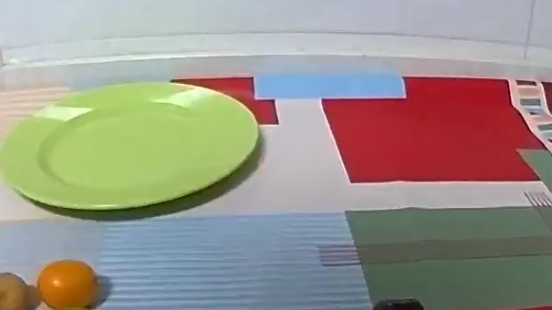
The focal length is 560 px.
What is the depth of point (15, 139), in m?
0.473
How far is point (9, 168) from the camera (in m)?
0.432
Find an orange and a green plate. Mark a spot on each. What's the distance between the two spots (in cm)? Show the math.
Orange: at (68, 282), depth ≈ 31.3 cm
Green plate: at (124, 146), depth ≈ 48.2 cm
Gap in the image plane ≈ 10.1 cm
Depth gap = 48.2 − 31.3 = 16.9 cm
Straight-line distance = √(gap in the image plane² + depth gap²) = √(10.1² + 16.9²) = 19.7 cm
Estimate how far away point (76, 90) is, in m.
0.566
